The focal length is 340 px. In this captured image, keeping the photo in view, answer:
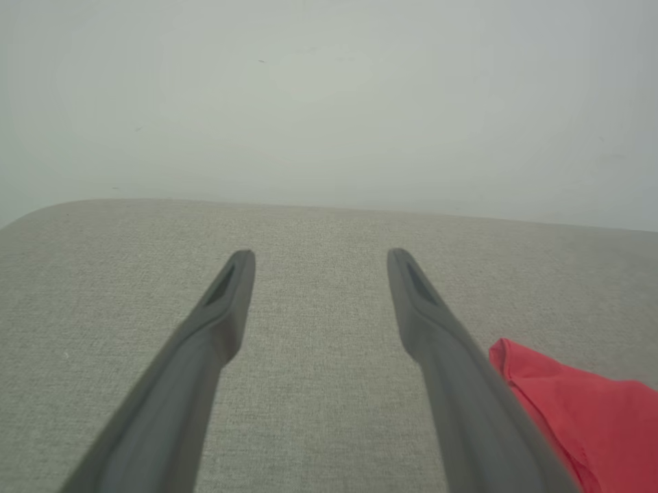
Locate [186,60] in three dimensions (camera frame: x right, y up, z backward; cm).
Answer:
(-22.1, 28.9, -50.9)

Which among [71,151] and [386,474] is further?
[71,151]

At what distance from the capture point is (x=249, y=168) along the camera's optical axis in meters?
0.609

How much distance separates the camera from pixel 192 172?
616mm

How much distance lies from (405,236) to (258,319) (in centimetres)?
21.1

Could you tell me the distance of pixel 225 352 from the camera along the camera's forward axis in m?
0.081

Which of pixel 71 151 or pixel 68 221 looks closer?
pixel 68 221

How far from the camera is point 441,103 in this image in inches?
21.48

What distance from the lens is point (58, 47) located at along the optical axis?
1.630 ft

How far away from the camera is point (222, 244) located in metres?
0.364

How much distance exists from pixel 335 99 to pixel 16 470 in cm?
54.5

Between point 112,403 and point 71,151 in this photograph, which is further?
point 71,151

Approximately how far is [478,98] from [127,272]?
0.561 meters

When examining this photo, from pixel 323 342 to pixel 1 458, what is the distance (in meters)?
0.198

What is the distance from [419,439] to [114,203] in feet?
1.510

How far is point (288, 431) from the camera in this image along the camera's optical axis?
0.663ft

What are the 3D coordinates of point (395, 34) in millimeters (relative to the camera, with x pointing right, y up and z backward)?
(100, 319, -489)

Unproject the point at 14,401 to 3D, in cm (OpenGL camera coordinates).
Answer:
(-19.7, -9.8, -20.6)

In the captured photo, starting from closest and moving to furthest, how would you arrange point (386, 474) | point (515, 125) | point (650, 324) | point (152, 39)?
point (386, 474), point (650, 324), point (152, 39), point (515, 125)

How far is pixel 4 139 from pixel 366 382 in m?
0.755

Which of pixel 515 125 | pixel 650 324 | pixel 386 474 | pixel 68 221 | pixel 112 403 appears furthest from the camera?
pixel 515 125

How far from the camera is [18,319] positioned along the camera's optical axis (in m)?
0.261

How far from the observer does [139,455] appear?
53 mm
